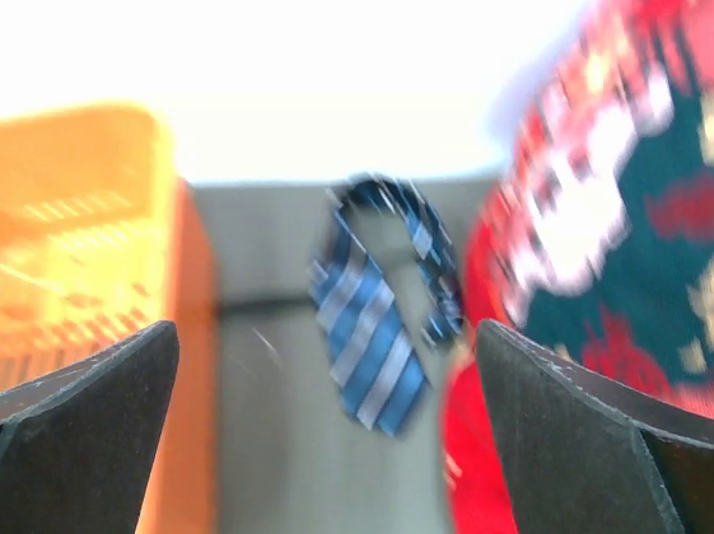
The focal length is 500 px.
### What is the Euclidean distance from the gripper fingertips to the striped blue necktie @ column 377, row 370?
About 10.8 inches

